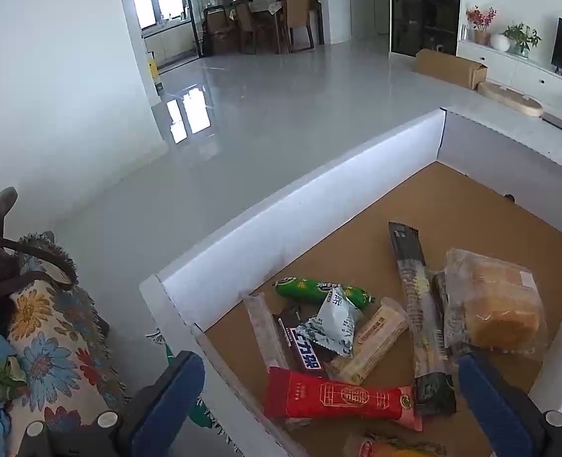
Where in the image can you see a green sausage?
[321,292]

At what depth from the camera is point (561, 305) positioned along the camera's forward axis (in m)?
0.236

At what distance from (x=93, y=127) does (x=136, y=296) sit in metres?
0.973

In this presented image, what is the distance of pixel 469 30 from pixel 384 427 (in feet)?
10.520

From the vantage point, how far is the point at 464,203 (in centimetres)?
37.6

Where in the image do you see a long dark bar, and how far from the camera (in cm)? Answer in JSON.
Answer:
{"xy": [417, 307], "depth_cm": 26.3}

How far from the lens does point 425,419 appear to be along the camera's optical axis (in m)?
0.198

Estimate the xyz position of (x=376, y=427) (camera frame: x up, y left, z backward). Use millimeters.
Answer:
(-162, -74, -202)

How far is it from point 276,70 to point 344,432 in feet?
10.540

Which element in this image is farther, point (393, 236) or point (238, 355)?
point (393, 236)

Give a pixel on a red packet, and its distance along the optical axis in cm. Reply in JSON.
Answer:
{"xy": [340, 401], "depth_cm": 19.9}

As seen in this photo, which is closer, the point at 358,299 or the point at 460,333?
the point at 460,333

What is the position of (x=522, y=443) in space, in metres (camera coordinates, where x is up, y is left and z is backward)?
(-0.051, -0.057, -0.042)

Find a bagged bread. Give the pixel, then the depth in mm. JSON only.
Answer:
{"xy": [498, 307], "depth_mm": 201}

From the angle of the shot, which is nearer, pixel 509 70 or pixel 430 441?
pixel 430 441

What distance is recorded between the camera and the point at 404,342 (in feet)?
0.840

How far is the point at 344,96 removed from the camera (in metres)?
2.101

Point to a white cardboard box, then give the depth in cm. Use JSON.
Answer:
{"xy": [306, 203], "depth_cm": 31.0}

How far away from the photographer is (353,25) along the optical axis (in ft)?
11.341

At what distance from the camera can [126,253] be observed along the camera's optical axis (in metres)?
1.251

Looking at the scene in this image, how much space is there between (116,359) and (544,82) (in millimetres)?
3282

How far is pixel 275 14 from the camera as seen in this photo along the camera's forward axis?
310.6cm

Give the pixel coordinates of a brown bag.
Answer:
(4, 267)
